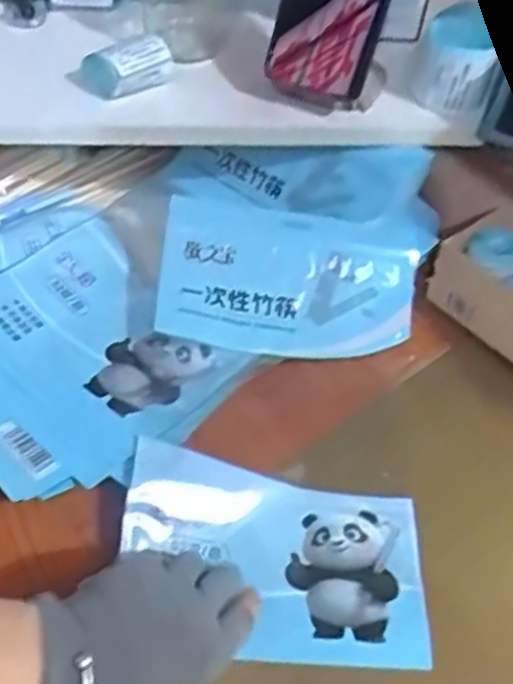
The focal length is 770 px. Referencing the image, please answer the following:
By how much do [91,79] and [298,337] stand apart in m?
0.26

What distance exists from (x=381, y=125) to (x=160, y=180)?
0.20 m

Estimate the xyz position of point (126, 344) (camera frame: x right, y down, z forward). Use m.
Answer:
(-0.097, 0.002, 0.573)

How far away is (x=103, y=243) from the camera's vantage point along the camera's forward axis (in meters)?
0.63

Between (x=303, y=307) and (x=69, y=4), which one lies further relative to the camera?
(x=69, y=4)

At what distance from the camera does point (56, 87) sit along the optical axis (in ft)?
2.01

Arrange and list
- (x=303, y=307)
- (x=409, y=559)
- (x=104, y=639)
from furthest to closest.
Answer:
1. (x=303, y=307)
2. (x=409, y=559)
3. (x=104, y=639)

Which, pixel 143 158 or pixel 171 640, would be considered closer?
pixel 171 640

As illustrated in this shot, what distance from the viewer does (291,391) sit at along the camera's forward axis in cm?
59.4

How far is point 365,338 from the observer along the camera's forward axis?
0.59 m

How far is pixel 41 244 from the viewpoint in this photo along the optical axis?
2.046ft

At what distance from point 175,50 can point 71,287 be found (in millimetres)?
222

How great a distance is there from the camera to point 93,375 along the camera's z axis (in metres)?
0.55

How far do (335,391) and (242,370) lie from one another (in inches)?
3.26

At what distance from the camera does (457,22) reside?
0.62m

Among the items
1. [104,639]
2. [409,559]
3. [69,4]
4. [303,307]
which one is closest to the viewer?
[104,639]

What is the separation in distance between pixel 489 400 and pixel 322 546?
0.20 meters

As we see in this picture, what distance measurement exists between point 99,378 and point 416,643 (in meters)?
0.28

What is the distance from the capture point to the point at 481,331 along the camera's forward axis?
62.4 cm

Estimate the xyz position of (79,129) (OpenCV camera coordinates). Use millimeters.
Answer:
(-137, -164, 599)

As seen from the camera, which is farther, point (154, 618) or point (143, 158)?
point (143, 158)

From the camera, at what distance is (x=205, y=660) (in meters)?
0.38

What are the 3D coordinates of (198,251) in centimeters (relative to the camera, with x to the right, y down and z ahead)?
(-4.5, -6.8, 58.8)
